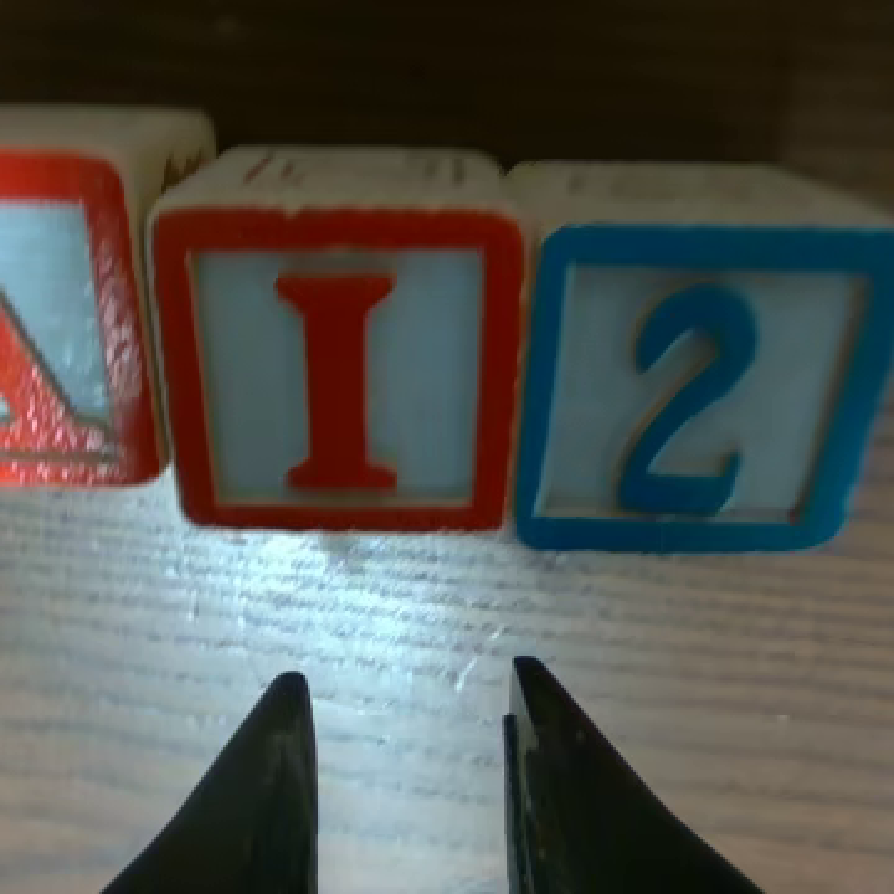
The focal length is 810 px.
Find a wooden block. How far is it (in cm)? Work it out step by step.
Pixel: (338, 252)
Endpoints: (163, 335), (520, 341)
Apparent size = sqrt((520 - 163)^2 + (341 - 335)^2) = 357 px
Physical size: about 2.8 cm
Distance = focal length * physical size / apparent size = 810 * 2.8 / 357 = 6.4 cm
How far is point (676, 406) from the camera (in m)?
0.07
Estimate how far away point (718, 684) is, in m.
0.12
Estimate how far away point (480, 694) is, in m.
0.12
